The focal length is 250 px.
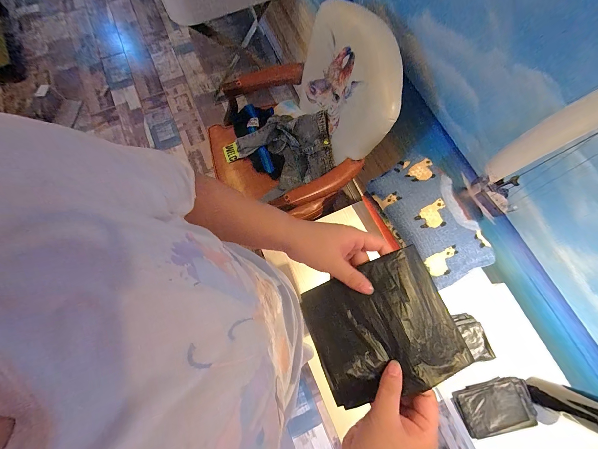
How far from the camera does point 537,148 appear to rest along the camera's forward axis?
1.772 feet

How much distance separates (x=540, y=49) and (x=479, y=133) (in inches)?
7.83

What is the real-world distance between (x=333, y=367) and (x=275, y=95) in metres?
1.130

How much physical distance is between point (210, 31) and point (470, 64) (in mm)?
1289

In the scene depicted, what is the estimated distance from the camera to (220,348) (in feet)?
0.709

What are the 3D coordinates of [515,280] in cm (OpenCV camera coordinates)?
(60.0, 15.6, 69.9)

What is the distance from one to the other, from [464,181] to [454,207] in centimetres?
16.2

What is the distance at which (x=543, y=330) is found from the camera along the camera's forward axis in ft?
2.176

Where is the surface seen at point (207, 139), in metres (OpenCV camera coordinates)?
(-0.583, -0.537, 1.593)

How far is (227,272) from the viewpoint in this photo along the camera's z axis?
253 millimetres

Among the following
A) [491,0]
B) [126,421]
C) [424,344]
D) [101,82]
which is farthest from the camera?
[101,82]

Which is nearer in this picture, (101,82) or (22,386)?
(22,386)

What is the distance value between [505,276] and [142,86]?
2.078 metres

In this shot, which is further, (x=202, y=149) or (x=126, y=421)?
(x=202, y=149)

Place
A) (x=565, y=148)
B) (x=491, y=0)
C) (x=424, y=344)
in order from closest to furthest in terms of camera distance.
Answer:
(x=424, y=344)
(x=565, y=148)
(x=491, y=0)

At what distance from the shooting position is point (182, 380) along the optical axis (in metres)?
0.191

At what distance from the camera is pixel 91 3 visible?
1.450 metres

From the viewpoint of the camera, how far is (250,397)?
21.6 cm

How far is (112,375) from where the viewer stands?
165 millimetres

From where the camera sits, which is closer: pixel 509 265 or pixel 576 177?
pixel 576 177

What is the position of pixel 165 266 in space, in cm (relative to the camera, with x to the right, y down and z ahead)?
(-11.1, 3.5, 20.9)

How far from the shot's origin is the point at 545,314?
0.657 meters
